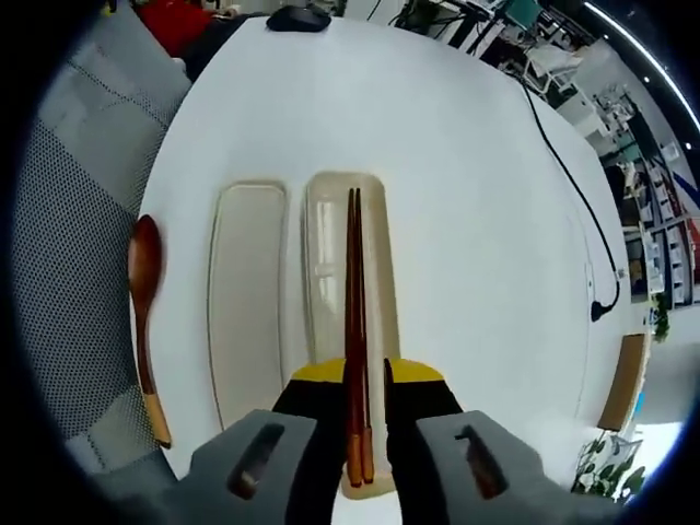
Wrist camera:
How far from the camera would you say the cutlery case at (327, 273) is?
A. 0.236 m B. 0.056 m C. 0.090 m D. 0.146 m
D
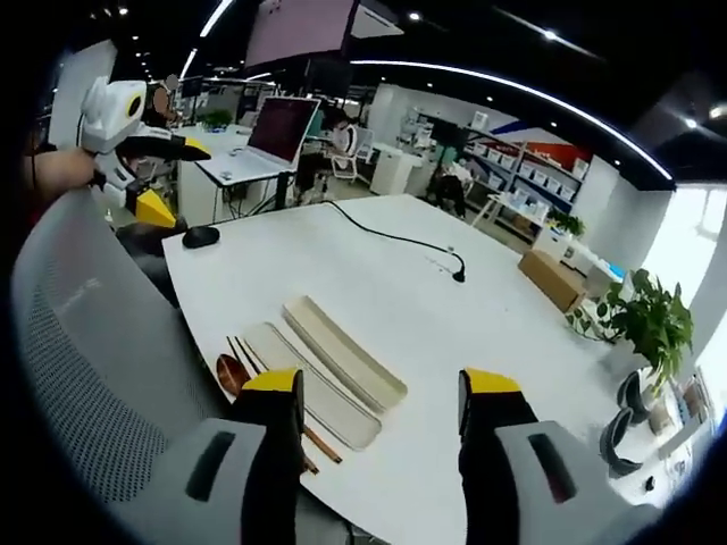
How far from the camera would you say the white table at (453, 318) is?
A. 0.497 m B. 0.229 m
A
